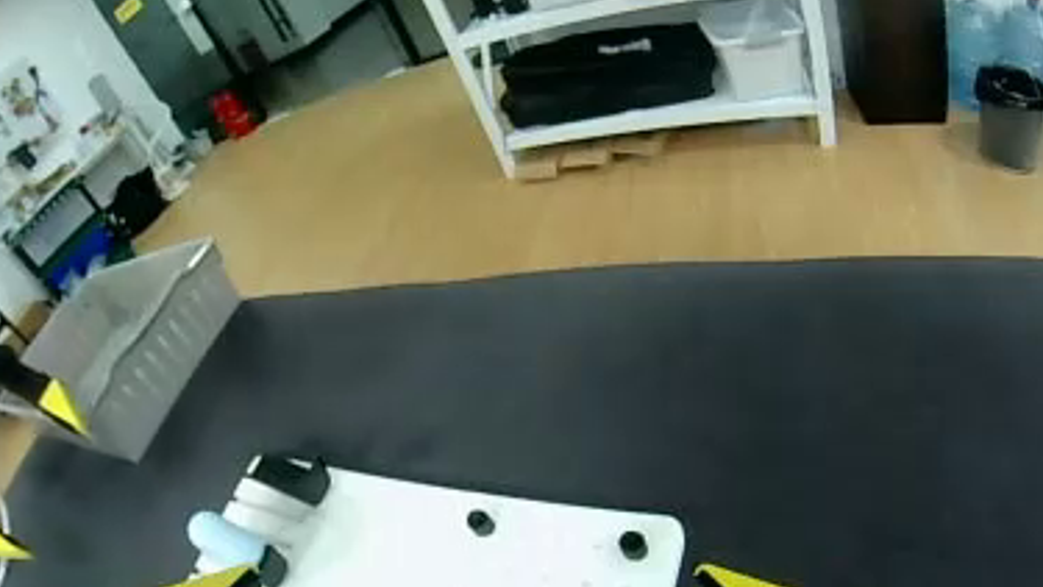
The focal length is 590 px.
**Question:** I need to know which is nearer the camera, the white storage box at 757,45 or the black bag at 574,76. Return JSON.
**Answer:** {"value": "white storage box"}

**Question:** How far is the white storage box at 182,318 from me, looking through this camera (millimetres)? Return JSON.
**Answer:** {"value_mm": 517}

